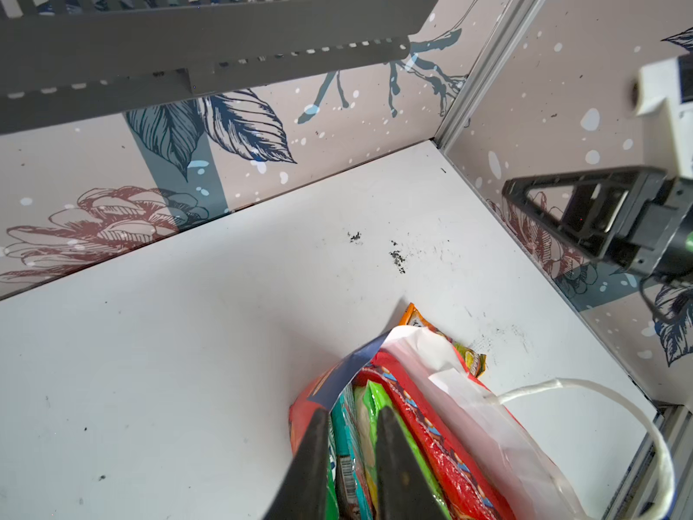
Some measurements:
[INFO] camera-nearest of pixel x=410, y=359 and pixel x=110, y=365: Pixel x=410, y=359.
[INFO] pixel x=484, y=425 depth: 23.6 cm.
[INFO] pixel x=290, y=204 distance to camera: 56.7 cm.
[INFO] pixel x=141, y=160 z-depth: 38.7 cm.
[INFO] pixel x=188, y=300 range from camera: 45.2 cm.
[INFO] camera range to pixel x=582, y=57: 48.1 cm.
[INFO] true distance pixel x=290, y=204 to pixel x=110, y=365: 35.4 cm.
